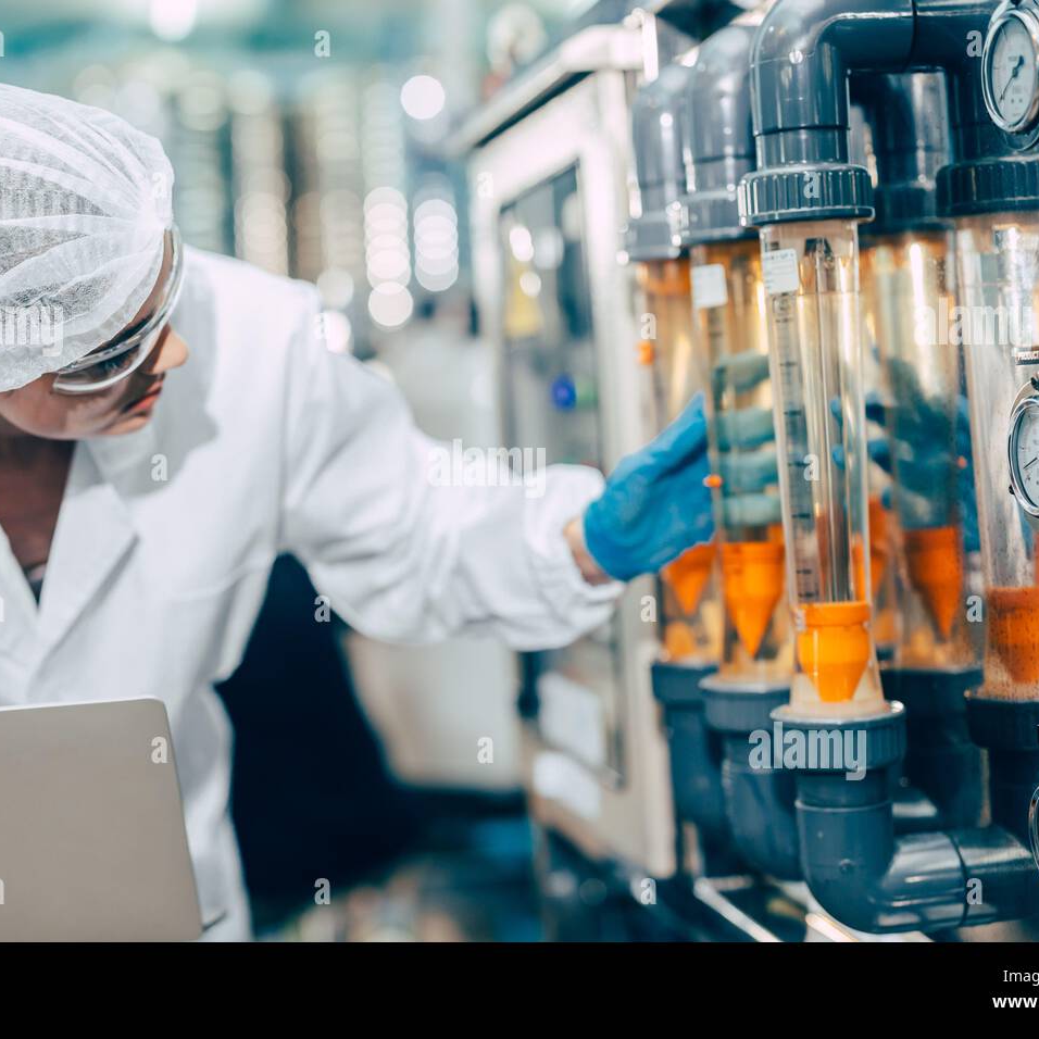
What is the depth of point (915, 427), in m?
1.07
